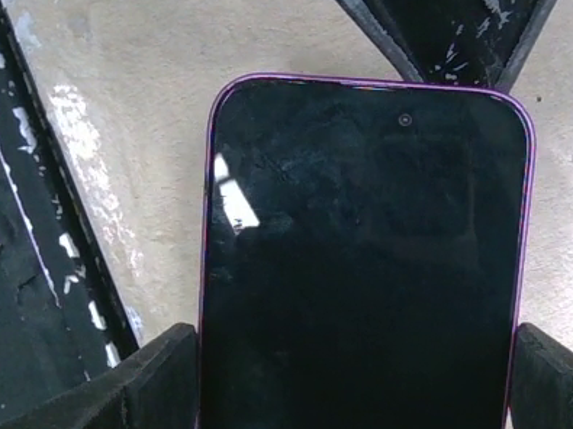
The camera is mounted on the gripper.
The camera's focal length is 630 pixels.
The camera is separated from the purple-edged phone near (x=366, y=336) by 5.4in.
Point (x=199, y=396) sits 5.6in from the camera.
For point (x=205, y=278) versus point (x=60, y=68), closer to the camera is point (x=205, y=278).
